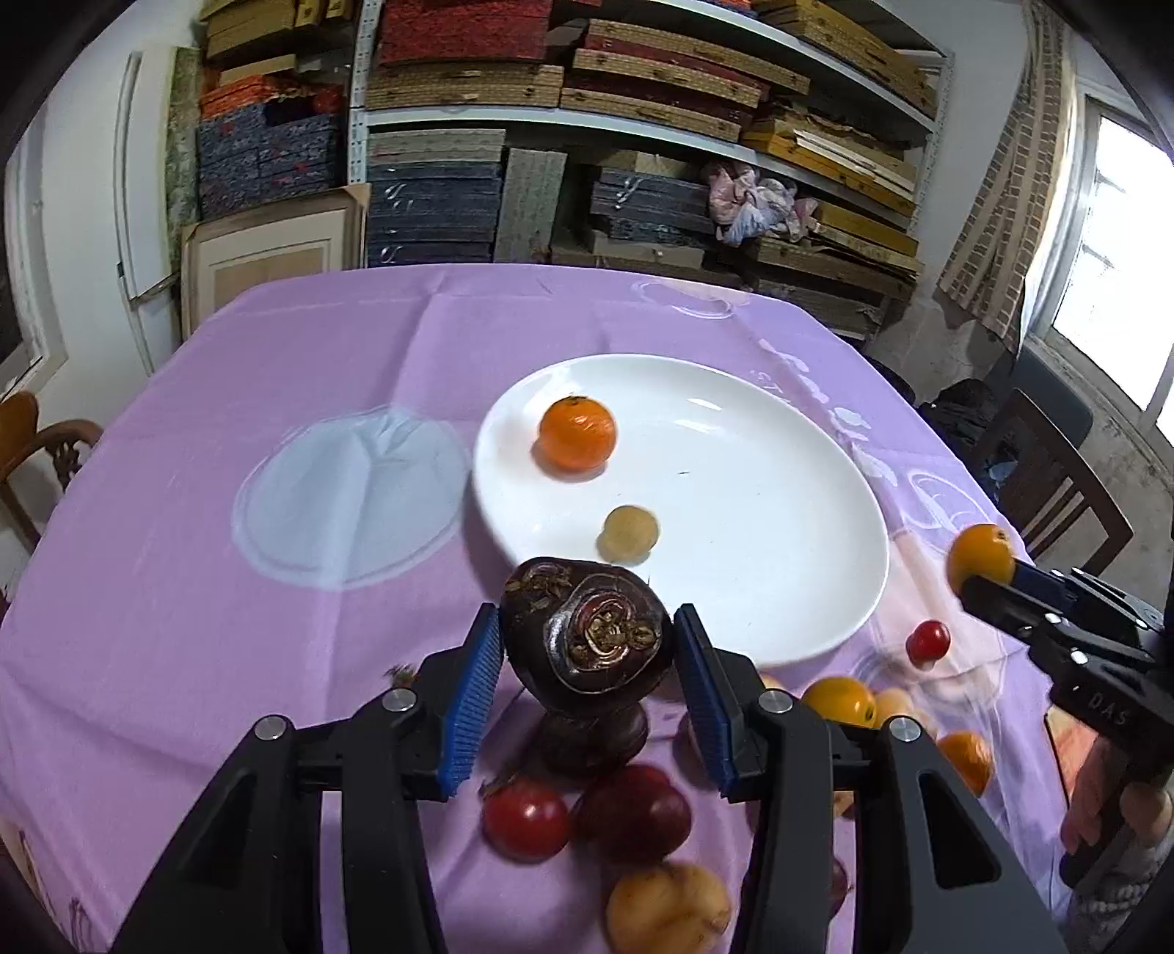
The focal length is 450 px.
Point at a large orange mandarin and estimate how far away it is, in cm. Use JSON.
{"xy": [577, 432], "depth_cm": 25.3}
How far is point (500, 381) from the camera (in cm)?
35.2
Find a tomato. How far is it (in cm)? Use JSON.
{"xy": [523, 820], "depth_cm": 12.0}
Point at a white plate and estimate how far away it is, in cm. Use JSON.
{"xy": [772, 528], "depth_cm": 26.7}
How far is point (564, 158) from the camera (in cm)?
101.3
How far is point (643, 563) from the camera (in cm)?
23.3
